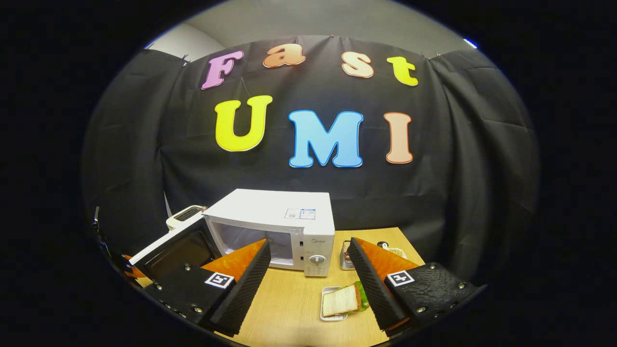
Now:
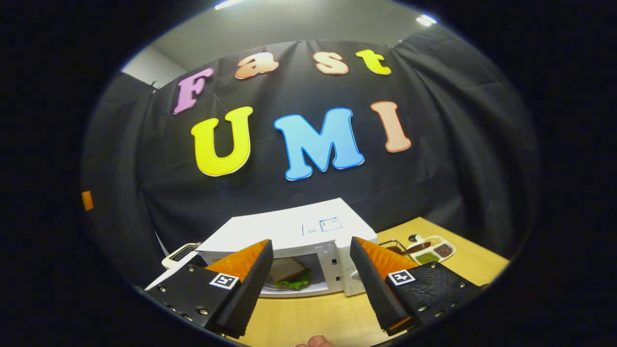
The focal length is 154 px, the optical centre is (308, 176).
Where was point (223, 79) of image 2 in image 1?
[251, 64]
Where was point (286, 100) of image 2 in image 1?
[304, 94]
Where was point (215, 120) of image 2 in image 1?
[237, 102]
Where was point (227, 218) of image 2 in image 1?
[232, 188]
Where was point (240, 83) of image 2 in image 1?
[266, 71]
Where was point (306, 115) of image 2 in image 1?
[319, 113]
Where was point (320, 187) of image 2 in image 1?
[316, 178]
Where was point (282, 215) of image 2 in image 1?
[276, 196]
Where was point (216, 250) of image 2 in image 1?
[218, 216]
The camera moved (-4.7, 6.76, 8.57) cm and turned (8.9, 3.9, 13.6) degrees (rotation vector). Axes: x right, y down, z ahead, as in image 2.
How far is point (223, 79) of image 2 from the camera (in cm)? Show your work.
In image 1: (251, 64)
Lens distortion: too large to triangulate
Depth ≈ 54.1 cm
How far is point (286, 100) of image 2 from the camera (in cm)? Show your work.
In image 1: (304, 94)
Lens distortion: too large to triangulate
Depth ≈ 58.0 cm
